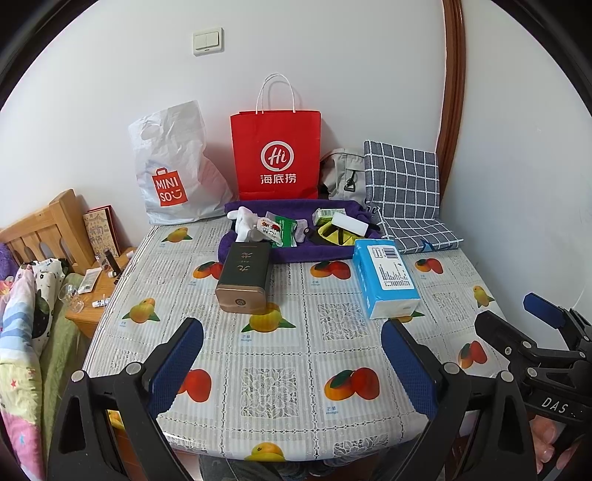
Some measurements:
less depth (the white soft toy seen at (244, 224) vs the grey bag seen at (342, 173)) = white soft toy
viewer distance to the white Miniso bag seen at (173, 170) (mm) = 454
pixel (289, 320) / the dark tin box seen at (244, 278) distance (mm) = 105
depth reading for pixel (355, 328) (mm) = 360
the purple cloth tray seen at (290, 254) z distance from camera (mm) = 462
the dark tin box seen at (244, 278) camera range (mm) = 360
camera depth of the checked cushion seen at (403, 188) (mm) = 566
